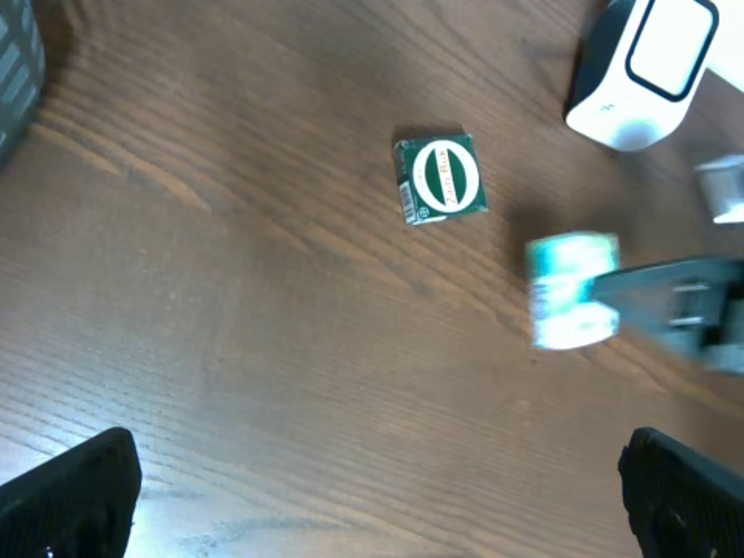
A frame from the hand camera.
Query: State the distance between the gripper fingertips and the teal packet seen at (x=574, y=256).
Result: 10.4 inches from the fingertips.
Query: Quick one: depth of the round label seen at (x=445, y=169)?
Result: Looks like 15.5 inches.
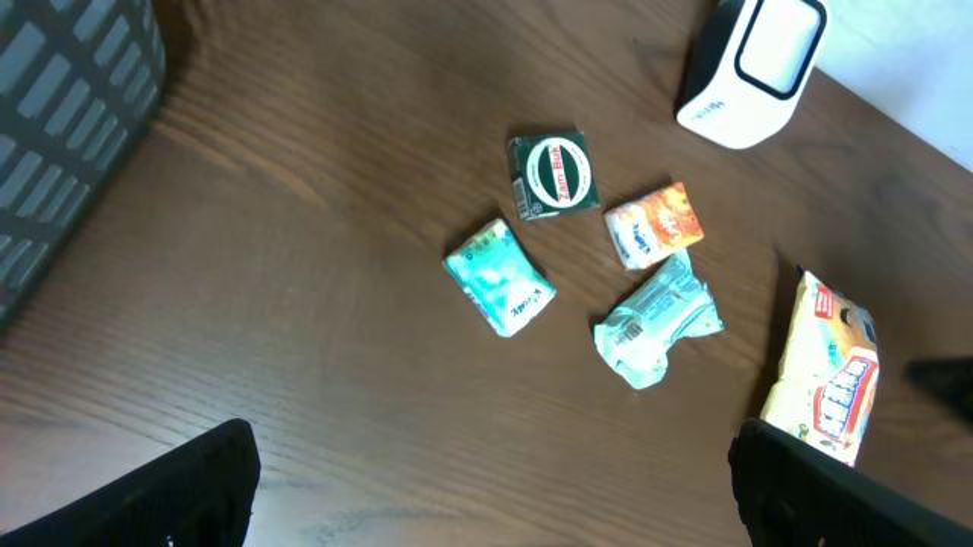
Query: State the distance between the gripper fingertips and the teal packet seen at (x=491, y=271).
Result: 10.3 inches from the fingertips.
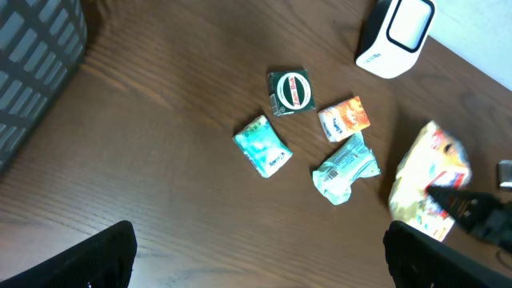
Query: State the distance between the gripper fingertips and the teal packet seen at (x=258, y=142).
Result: 10.3 inches from the fingertips.
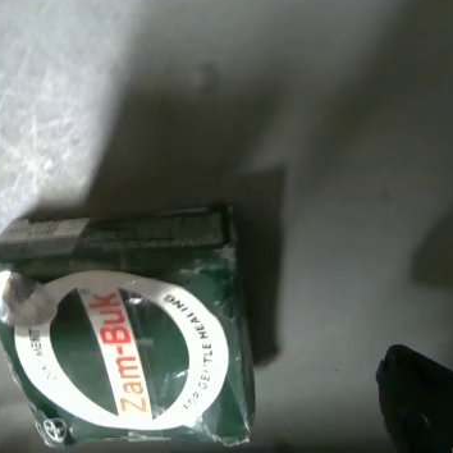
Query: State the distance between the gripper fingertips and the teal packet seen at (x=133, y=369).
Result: 0.5 inches from the fingertips.
